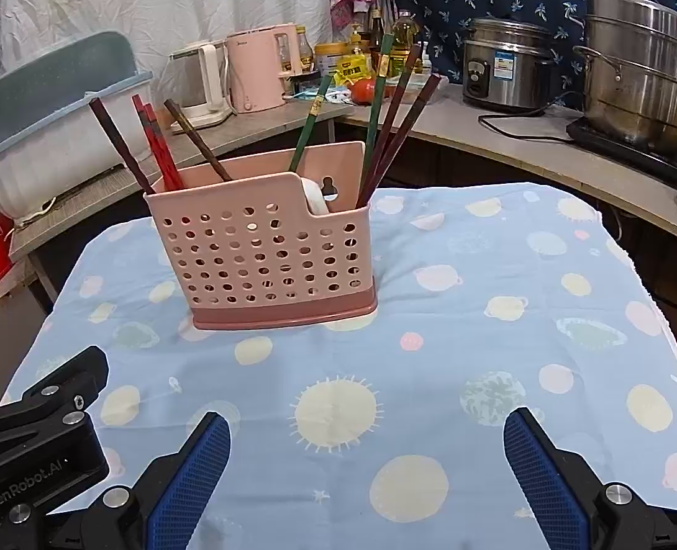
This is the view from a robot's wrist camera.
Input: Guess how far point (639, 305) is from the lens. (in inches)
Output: ~12.3 inches
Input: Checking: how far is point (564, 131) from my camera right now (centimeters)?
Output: ~77.9 centimeters
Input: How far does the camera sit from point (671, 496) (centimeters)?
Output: ~15.7 centimeters
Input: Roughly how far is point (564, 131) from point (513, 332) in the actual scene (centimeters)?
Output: ~73.6 centimeters
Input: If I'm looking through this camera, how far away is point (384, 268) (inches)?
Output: ~16.0 inches
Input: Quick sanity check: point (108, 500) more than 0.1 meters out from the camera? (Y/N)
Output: N
